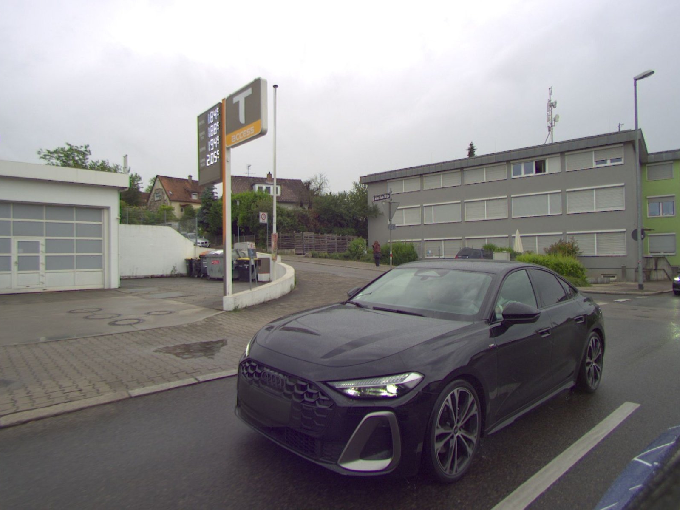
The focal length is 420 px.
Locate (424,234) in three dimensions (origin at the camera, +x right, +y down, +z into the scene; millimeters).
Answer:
(8105, -1875, 41389)

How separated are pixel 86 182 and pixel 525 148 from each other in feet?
106

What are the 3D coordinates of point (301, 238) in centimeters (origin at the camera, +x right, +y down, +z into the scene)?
(-328, -134, 3529)

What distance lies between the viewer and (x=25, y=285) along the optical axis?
1448cm

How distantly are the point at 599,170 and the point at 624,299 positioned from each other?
20.9 metres

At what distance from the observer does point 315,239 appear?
1648 inches

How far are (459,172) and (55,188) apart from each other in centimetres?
3291

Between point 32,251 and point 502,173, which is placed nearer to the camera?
point 32,251

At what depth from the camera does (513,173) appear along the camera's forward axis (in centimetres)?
3655

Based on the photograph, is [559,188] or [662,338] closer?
[662,338]

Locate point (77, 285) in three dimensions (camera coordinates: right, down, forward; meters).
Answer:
(-10.20, 1.14, 15.68)

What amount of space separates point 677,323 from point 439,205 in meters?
30.8

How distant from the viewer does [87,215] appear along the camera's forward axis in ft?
52.4

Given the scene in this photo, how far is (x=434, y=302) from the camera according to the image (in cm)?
502

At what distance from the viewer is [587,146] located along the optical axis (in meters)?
33.3

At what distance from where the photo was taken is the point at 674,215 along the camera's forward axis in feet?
126

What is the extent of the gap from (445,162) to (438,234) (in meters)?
6.38

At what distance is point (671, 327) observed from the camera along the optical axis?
31.7ft

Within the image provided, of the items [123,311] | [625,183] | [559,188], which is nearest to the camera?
[123,311]

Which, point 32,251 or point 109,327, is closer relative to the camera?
point 109,327

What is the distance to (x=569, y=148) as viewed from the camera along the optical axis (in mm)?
34010

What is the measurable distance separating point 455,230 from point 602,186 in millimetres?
11443

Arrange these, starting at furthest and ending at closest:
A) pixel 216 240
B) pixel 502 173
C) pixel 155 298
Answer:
pixel 216 240
pixel 502 173
pixel 155 298
